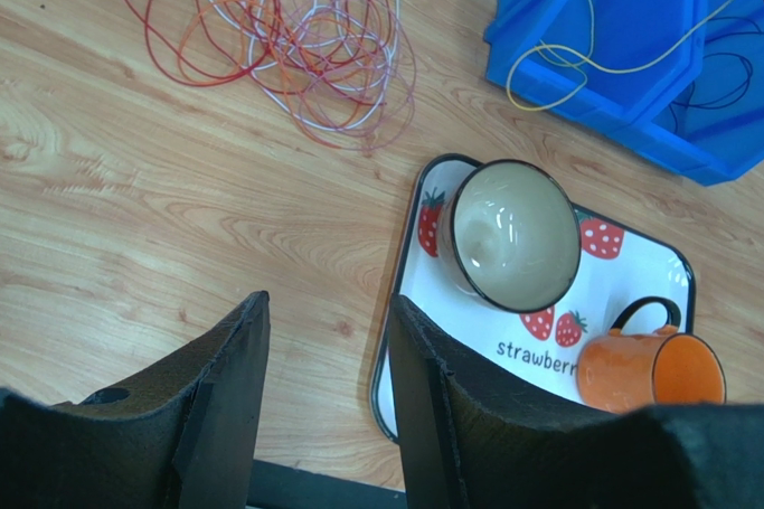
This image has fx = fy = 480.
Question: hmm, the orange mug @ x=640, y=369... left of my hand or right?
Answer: right

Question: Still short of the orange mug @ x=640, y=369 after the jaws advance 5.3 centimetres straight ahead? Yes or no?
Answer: Yes.

